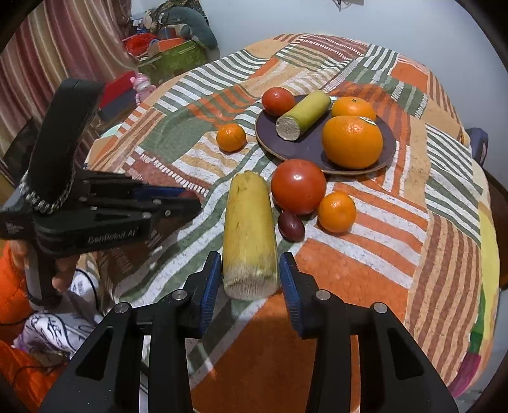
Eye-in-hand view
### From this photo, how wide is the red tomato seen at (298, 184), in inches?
~2in

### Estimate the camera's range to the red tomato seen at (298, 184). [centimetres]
~15cm

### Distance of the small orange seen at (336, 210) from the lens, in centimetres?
~15cm

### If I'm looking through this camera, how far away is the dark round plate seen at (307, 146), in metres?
~0.23m

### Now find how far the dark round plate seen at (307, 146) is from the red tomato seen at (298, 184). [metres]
~0.10m

